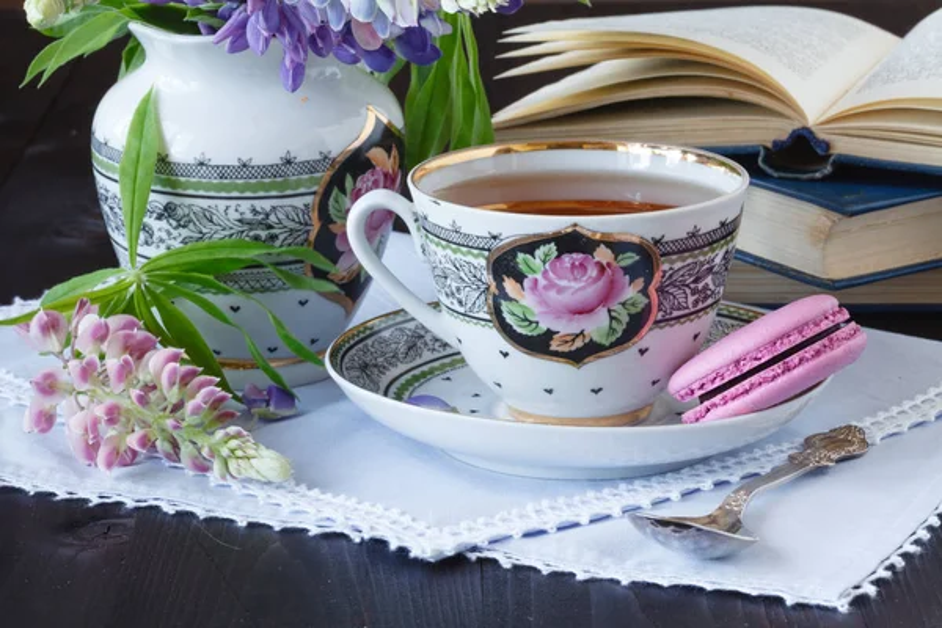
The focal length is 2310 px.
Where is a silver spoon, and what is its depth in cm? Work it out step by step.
Location: (730, 511)
Opposite edges: (664, 545), (862, 432)
Size in the image = sqrt((862 - 664)**2 + (545 - 432)**2) = 228 px
Actual size ~ 6.3 cm
Depth = focal length * actual size / size in the image = 2310 * 6.3 / 228 = 63.8 cm
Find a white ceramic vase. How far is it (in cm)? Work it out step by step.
Location: (256, 179)
Opposite edges: (178, 35), (322, 377)
Size in the image = sqrt((322 - 178)**2 + (377 - 35)**2) = 371 px
Actual size ~ 11.6 cm
Depth = focal length * actual size / size in the image = 2310 * 11.6 / 371 = 72.2 cm
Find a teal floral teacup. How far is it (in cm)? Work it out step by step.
Location: (567, 267)
Opposite edges: (354, 251), (724, 277)
Size in the image = sqrt((724 - 354)**2 + (277 - 251)**2) = 371 px
Actual size ~ 10.9 cm
Depth = focal length * actual size / size in the image = 2310 * 10.9 / 371 = 67.9 cm
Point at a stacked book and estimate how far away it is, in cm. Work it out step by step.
Location: (840, 237)
Opposite edges: (738, 242), (941, 234)
Size in the image = sqrt((941 - 738)**2 + (242 - 234)**2) = 203 px
Actual size ~ 7.3 cm
Depth = focal length * actual size / size in the image = 2310 * 7.3 / 203 = 83.1 cm
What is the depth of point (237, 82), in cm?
72.0
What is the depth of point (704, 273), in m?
0.68
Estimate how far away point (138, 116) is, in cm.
71.5
